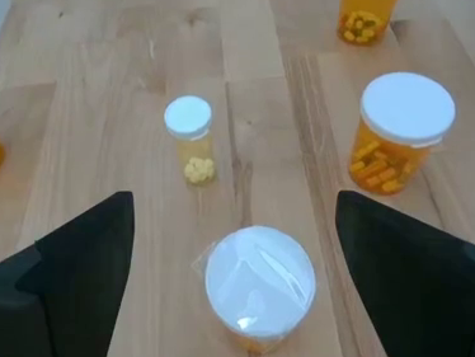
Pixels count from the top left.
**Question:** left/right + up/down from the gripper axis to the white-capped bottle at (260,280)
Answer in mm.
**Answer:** It's 14mm right and 55mm down.

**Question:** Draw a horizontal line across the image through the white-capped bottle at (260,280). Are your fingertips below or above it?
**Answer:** In the image, the fingertips are above the white-capped bottle at (260,280).

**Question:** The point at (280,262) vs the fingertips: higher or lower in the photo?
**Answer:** The point at (280,262) is lower in the photo.

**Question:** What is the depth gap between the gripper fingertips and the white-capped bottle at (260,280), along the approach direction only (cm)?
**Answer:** 4.1cm in the pointing direction.

